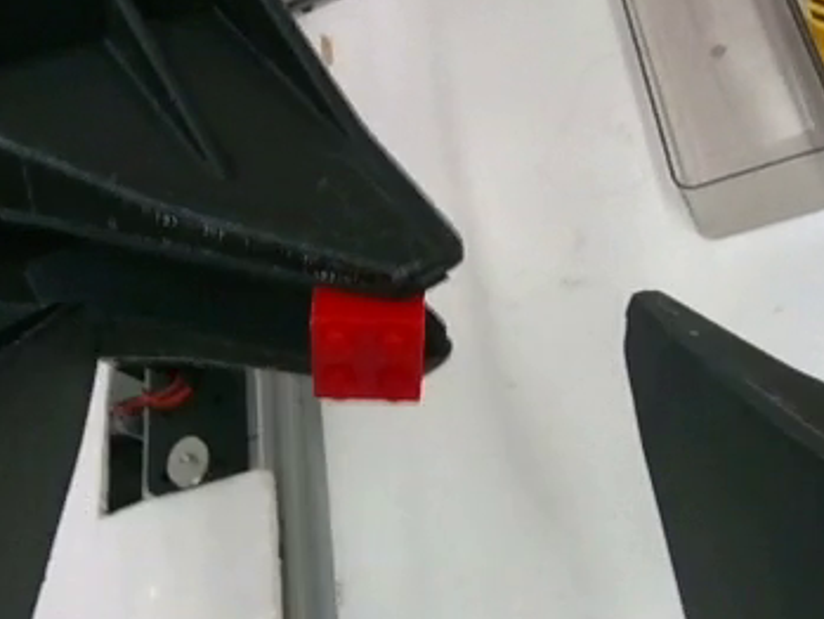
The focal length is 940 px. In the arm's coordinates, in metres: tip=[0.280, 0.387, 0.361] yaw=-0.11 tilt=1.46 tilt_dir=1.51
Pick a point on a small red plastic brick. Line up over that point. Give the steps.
Small red plastic brick: pixel (367, 343)
Going straight down, the gripper lands at: (359, 316)
Error right in the picture ≈ 0.007 m
Error up in the picture ≈ -0.010 m
Picture right, in the arm's axes = (cos(yaw), sin(yaw)) = (cos(-0.11), sin(-0.11)) = (0.994, -0.110)
Picture up, in the arm's axes = (-sin(yaw), cos(yaw)) = (0.110, 0.994)
Move = error right * picture right + error up * picture up = 0.007 * (0.994, -0.110) + (-0.010) * (0.110, 0.994) = (0.006, -0.011) m
Goal = tip + move = (0.280, 0.387) + (0.006, -0.011) = (0.286, 0.376) m
Length of the move = sqrt(0.006^2 + (-0.011)^2) = 0.013 m
Lined up before moving (within 0.02 m)? 0.013 < 0.02, so yes
